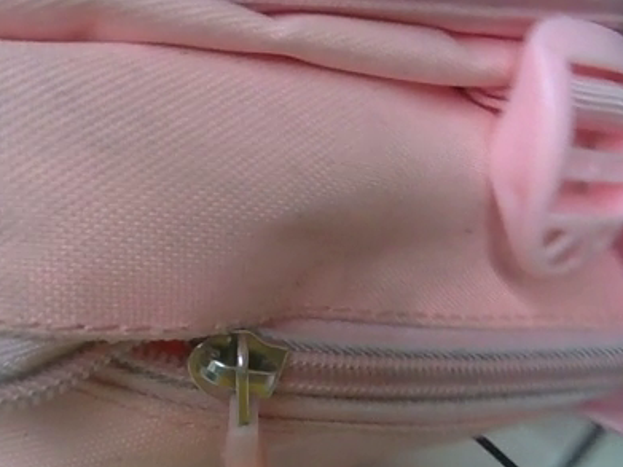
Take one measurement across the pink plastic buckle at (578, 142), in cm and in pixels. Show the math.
Physical size ~ 3.8 cm
Opposite edges: (535, 272), (615, 32)
Size in pixels = sqrt((615 - 535)**2 + (272 - 32)**2) = 253 px
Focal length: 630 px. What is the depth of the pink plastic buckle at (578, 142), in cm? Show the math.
Depth = focal length * physical size / size in pixels = 630 * 3.8 / 253 = 9.5 cm
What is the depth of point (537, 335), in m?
0.107
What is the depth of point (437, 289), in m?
0.100
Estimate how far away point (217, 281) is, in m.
0.081
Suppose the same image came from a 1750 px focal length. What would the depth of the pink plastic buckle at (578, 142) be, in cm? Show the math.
Depth = focal length * physical size / size in pixels = 1750 * 3.8 / 253 = 26.3 cm
